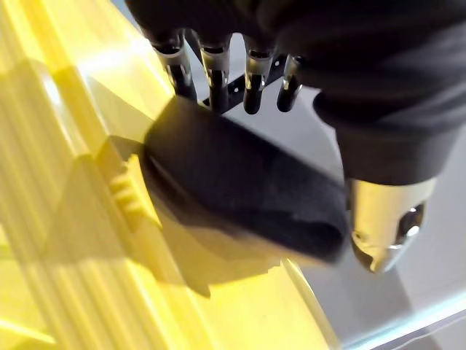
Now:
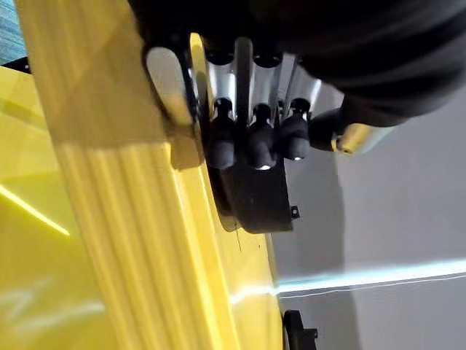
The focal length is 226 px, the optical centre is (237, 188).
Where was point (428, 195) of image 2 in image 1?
out of view
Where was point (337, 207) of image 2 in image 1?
hidden
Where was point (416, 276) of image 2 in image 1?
out of view
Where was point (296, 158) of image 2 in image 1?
moved
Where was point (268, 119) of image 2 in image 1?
moved
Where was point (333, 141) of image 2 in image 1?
on the gripper
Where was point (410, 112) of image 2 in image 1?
on the gripper
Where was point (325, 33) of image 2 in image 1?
on the gripper
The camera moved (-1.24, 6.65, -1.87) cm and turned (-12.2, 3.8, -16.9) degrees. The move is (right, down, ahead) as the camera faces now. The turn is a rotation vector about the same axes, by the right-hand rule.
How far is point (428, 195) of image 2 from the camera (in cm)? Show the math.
In image 1: out of view, so can't triangulate
Estimated depth ≈ 71.2 cm
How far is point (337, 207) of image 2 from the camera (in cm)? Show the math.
In image 1: hidden, so can't triangulate
Estimated depth ≈ 78.9 cm
